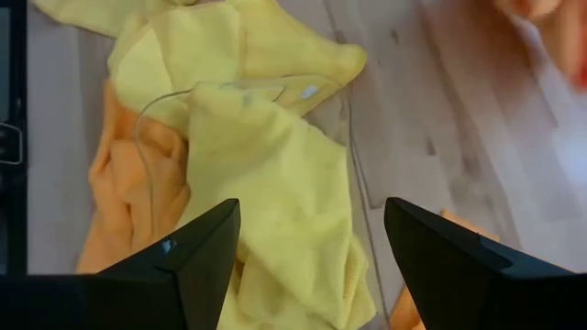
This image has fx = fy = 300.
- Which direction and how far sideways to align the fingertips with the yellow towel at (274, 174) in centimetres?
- Something like 2.4 centimeters to the left.
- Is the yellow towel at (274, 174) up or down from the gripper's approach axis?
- It's down in the gripper's frame.
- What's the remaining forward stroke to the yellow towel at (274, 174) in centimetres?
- The yellow towel at (274, 174) is 10.4 centimeters ahead.
